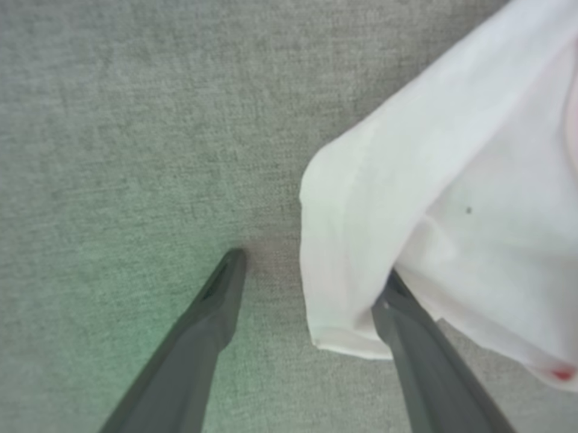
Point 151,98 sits 0.077 m from the camera.
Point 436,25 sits 0.073 m from the camera.
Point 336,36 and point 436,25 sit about 0.027 m from each other.
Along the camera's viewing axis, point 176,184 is 0.084 m out.
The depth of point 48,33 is 0.073 m.
